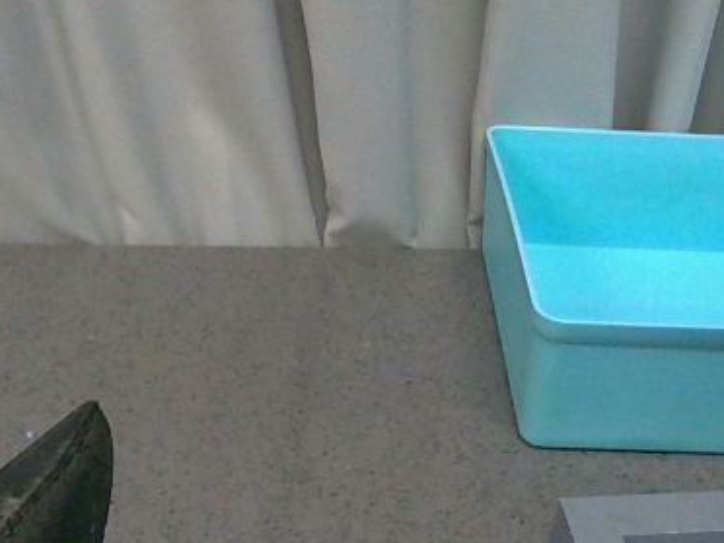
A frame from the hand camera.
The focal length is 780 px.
the point at (294, 372) depth (from camera) = 50 centimetres
the point at (65, 289) distance from lens = 58 centimetres
range the point at (499, 242) to the point at (150, 471) = 26 centimetres
shallower of the point at (150, 471) and the point at (275, 67) = the point at (150, 471)
the point at (275, 67) / the point at (65, 289) distance = 23 centimetres
